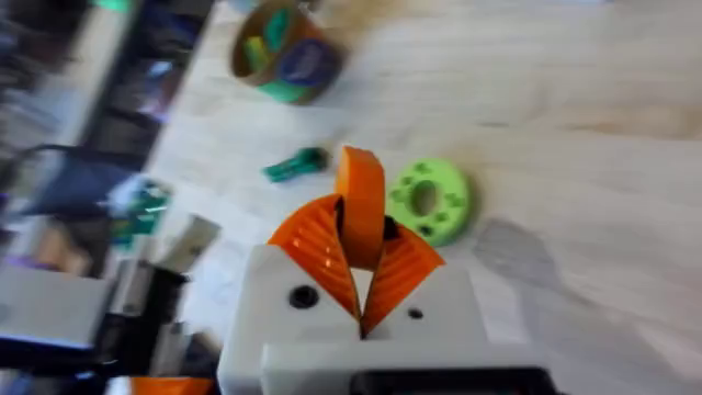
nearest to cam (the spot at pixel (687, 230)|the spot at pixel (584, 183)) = spot at pixel (687, 230)
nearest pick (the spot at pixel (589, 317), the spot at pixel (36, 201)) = spot at pixel (589, 317)
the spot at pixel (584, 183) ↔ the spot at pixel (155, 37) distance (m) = 2.674
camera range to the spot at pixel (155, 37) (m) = 2.413
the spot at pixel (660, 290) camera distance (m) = 0.267
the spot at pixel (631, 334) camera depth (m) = 0.268
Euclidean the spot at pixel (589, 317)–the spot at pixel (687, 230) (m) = 0.086
